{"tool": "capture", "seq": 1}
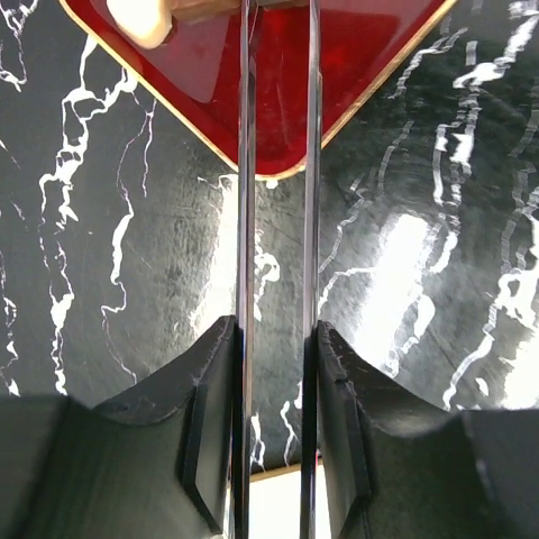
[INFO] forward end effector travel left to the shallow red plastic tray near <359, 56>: 15.5 centimetres
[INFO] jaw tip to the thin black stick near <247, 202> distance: 4.4 centimetres
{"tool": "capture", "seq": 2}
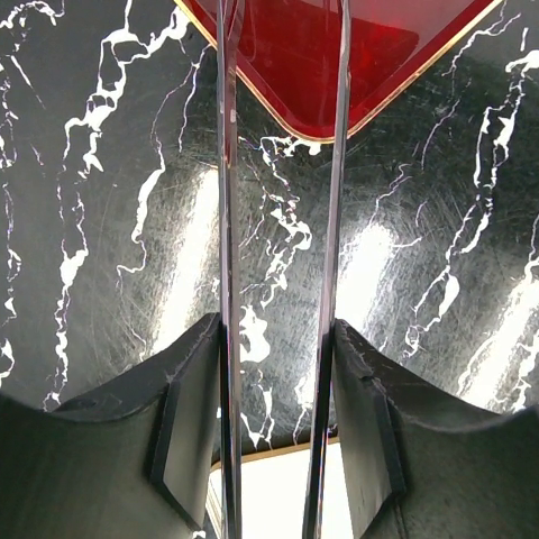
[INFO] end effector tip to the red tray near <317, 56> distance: 16.5 centimetres
